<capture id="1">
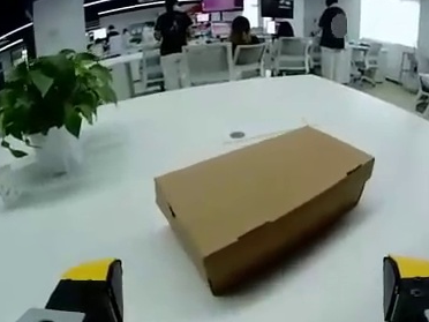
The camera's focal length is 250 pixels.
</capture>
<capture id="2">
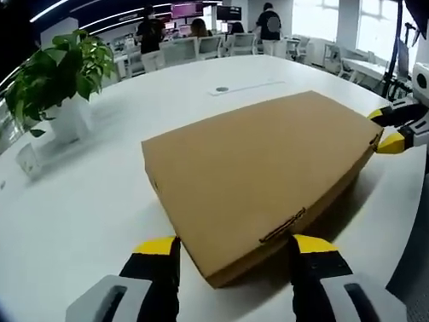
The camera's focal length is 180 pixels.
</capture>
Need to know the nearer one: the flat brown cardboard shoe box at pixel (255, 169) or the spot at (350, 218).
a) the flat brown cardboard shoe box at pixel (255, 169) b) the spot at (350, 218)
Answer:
a
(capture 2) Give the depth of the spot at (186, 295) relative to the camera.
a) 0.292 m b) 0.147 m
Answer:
b
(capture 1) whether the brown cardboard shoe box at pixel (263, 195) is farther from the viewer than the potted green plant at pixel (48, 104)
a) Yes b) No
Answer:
b
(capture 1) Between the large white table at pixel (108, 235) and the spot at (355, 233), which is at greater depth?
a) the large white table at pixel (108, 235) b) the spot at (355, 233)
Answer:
a
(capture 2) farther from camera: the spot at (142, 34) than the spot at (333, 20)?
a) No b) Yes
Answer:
a
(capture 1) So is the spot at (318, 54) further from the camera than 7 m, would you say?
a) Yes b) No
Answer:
b
